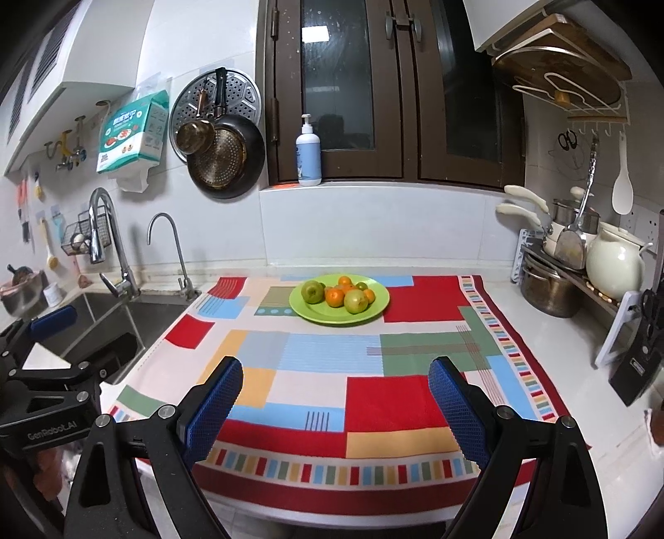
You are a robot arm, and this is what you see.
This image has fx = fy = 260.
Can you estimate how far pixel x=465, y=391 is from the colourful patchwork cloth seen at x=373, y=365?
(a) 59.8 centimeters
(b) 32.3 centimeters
(b) 32.3 centimeters
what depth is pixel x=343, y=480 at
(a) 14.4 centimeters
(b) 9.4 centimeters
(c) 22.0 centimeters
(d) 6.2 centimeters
(c) 22.0 centimeters
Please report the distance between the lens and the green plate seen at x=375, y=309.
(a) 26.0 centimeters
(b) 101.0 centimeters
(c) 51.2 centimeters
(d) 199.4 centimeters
(c) 51.2 centimeters
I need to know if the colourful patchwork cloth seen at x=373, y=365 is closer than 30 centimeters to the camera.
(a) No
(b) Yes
(a) No
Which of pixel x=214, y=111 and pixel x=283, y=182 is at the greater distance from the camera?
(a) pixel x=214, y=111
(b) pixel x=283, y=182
(b) pixel x=283, y=182
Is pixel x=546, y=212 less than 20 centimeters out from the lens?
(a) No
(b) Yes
(a) No
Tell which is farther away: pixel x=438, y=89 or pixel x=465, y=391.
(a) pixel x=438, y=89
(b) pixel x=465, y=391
(a) pixel x=438, y=89
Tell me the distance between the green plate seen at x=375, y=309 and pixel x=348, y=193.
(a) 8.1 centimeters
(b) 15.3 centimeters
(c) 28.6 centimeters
(c) 28.6 centimeters
